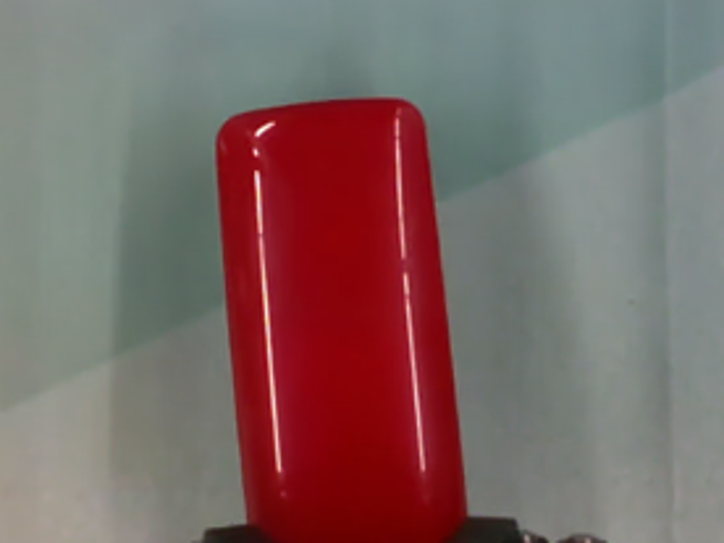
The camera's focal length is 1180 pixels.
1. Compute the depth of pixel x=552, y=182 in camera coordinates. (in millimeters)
285mm
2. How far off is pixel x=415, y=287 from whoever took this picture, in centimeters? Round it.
18cm
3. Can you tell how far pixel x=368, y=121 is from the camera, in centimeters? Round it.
19cm
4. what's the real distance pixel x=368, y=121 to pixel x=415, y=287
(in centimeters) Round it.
3cm
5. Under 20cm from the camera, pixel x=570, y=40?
no
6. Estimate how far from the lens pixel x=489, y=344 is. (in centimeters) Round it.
29cm
